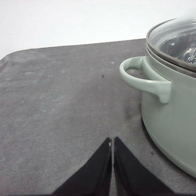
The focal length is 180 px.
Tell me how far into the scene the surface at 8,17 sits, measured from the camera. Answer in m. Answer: 0.68m
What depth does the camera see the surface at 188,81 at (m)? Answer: 0.15m
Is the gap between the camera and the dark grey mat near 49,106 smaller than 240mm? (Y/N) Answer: N
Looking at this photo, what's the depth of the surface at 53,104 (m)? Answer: 0.40m
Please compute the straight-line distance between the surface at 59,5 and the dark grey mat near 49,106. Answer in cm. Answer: 43cm
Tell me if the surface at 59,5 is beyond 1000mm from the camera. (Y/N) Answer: N
